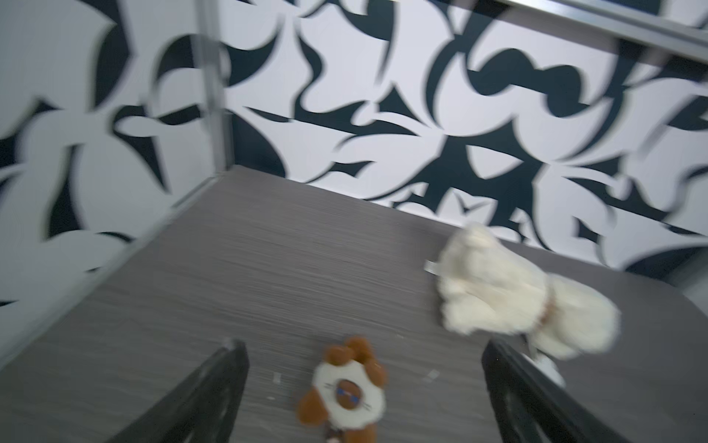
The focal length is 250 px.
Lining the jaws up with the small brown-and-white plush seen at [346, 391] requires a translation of 0.014 m to the left and 0.168 m down.
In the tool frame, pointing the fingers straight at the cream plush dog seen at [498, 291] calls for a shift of 0.191 m to the right and 0.160 m down.
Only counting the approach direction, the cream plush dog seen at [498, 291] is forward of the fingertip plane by 0.199 m.
